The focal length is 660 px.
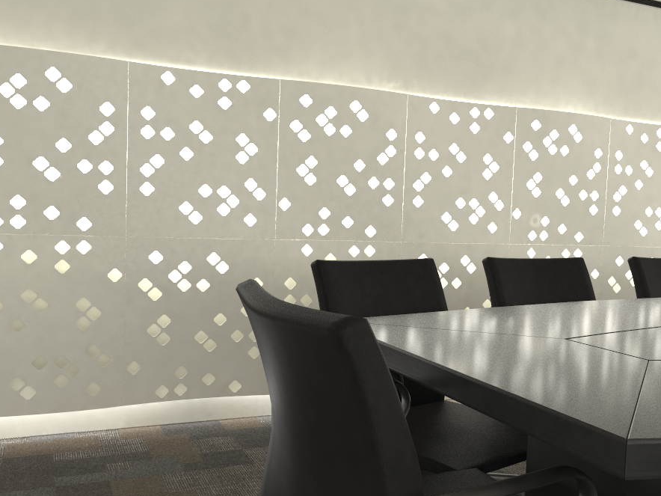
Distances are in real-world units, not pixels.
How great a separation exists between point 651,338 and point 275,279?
171 centimetres

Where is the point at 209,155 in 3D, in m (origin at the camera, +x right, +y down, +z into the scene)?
(-0.47, -0.36, 2.60)

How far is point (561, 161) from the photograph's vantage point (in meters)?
3.30

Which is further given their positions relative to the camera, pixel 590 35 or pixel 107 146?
pixel 590 35

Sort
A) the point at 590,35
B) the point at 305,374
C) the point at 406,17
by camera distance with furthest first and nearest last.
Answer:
the point at 590,35, the point at 406,17, the point at 305,374

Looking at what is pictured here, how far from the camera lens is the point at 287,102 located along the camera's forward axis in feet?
8.91

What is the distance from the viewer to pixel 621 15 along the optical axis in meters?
3.49

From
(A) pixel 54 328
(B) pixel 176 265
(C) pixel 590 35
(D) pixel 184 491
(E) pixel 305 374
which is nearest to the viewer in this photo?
(E) pixel 305 374

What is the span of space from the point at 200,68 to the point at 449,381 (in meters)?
2.04

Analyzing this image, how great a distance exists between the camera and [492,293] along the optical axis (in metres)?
1.99

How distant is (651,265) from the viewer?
2.42m

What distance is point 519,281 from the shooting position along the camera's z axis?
6.73ft

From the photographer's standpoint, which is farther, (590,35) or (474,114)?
(590,35)

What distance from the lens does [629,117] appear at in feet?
11.7

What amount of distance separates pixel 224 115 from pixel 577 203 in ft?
6.07

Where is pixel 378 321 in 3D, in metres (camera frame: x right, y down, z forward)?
(0.10, 0.15, 1.33)

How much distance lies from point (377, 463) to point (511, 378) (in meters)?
0.25

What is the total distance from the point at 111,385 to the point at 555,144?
2.32 metres

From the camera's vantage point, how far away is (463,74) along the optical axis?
3.12 meters

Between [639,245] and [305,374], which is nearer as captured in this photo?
[305,374]

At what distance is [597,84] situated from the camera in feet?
11.3

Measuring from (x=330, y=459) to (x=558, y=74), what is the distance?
9.79 ft

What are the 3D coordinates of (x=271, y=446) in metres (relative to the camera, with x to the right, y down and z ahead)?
(-0.10, 0.33, 1.09)
